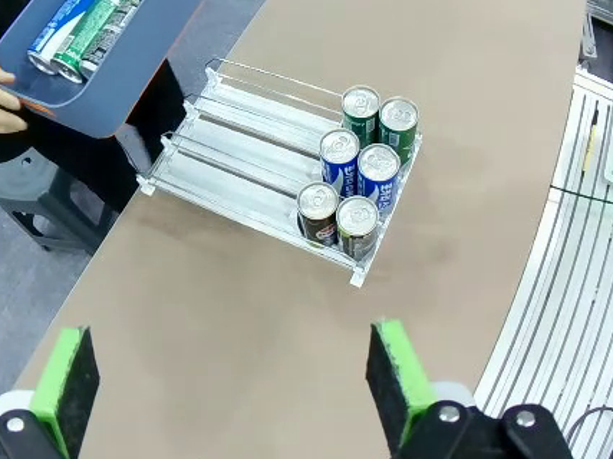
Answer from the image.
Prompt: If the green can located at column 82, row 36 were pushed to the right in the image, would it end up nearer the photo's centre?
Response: yes

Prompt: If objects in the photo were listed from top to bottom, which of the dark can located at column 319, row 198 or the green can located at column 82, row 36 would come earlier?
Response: the green can

